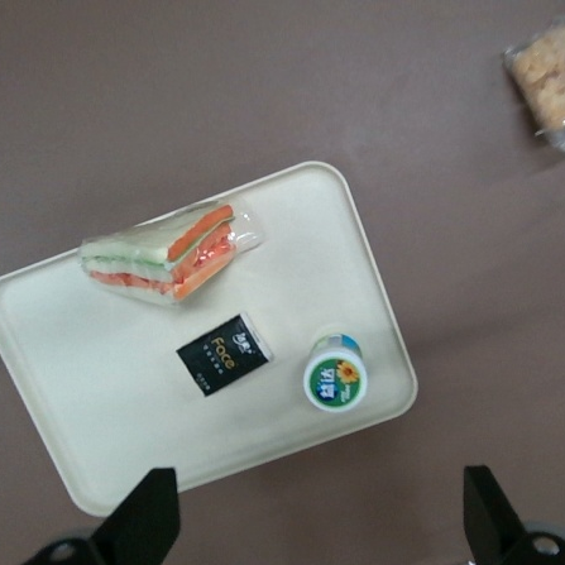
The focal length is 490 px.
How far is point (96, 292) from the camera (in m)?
0.482
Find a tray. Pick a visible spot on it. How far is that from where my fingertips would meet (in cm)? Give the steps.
Where the fingertips would meet: pixel (325, 471), depth ≈ 15.5 cm
Tray: pixel (97, 406), depth ≈ 50.1 cm
Forward = object depth − fingertip depth = 50.1 − 15.5 = 34.6 cm
Right of the fingertips ≈ -25.7 cm
Down from the fingertips ≈ 5.3 cm
Straight-line distance = √(forward² + right² + down²) = √(34.6² + (-25.7)² + 5.3²) = 43.4 cm
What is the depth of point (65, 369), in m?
0.494
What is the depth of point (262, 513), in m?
0.523
